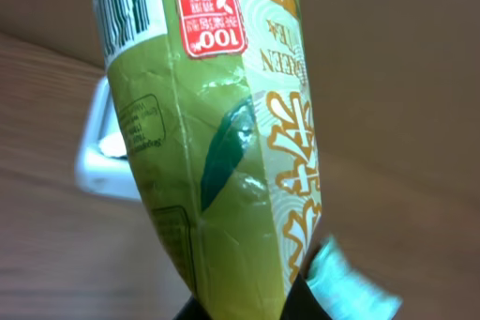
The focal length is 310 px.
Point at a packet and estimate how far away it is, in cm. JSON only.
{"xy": [202, 48], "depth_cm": 7.0}
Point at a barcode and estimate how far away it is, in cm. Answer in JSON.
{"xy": [127, 1], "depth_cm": 7.2}
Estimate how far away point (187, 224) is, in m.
0.067
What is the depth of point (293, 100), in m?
0.079
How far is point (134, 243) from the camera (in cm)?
34.4
